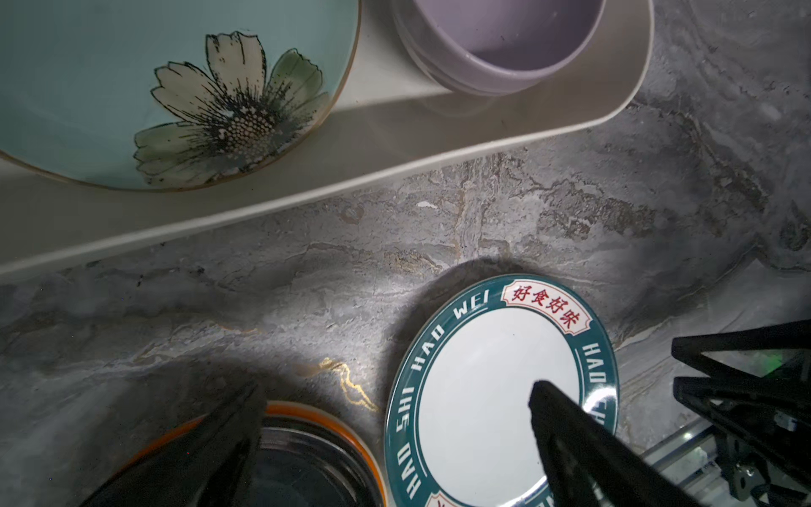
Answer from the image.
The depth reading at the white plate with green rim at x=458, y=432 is 198 millimeters.
